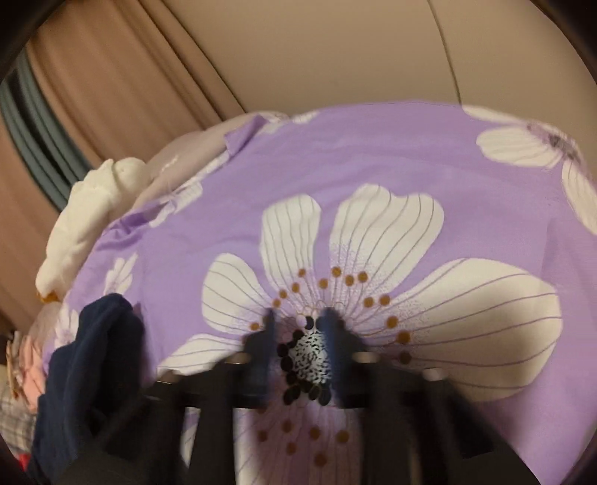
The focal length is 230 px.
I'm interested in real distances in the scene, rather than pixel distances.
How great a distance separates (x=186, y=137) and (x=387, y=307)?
917mm

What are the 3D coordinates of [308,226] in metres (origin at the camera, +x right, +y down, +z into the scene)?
(0.008, -0.019, 0.156)

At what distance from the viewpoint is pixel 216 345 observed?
0.426ft

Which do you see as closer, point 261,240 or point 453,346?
point 453,346

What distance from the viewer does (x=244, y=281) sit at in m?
0.155

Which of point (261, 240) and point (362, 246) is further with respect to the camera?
point (261, 240)

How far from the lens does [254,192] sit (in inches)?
9.49

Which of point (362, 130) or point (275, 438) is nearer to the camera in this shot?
point (275, 438)

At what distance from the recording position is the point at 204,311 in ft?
0.508

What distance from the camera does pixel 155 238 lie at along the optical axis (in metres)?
0.359

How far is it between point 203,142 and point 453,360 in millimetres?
626

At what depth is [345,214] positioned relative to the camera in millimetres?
145

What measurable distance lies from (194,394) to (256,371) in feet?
0.084

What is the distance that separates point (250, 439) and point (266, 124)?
55.6 cm

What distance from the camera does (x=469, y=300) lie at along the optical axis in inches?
2.93

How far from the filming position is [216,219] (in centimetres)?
25.0

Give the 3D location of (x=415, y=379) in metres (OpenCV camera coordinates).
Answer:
(0.041, 0.043, 0.062)
